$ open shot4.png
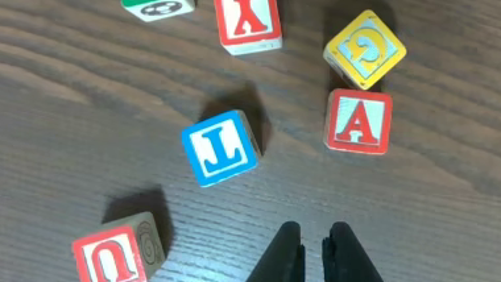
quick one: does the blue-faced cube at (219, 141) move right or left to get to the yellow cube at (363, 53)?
right
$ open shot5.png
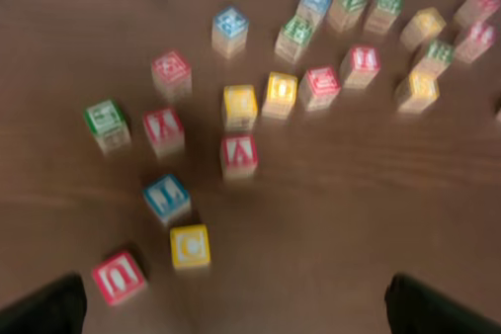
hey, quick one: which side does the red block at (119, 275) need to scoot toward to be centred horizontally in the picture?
right
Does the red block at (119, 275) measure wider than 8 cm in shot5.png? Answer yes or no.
no
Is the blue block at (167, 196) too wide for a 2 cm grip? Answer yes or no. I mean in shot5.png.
yes
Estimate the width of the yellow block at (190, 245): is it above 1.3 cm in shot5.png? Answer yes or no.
yes
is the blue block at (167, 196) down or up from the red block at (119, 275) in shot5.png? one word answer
up
